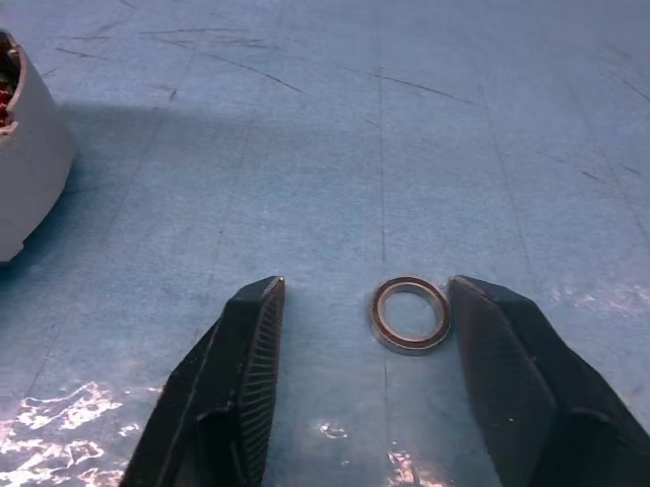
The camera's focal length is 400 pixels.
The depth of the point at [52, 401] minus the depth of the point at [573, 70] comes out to -9.5 centimetres.
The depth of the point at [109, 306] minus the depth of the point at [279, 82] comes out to -6.2 centimetres.
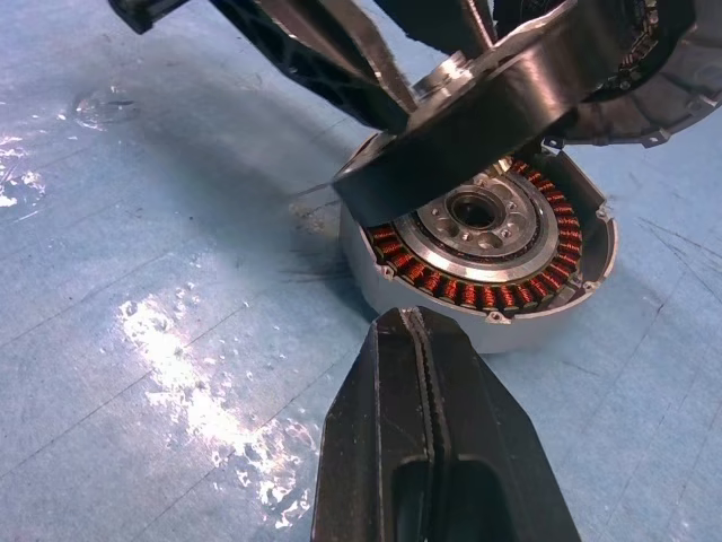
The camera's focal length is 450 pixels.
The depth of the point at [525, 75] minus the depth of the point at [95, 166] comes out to -8.6 centimetres.
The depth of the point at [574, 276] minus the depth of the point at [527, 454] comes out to 8.5 centimetres.
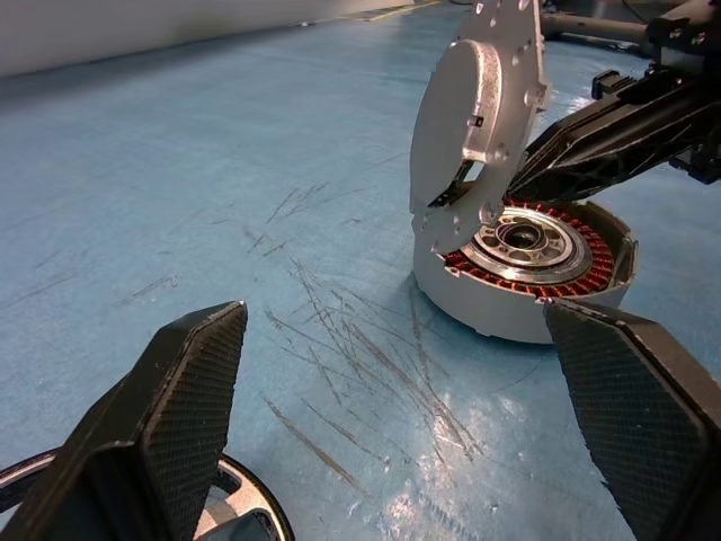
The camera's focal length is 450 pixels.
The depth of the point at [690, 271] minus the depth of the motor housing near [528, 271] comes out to 5.6 centimetres.
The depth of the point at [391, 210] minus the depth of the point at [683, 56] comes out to 11.0 centimetres.
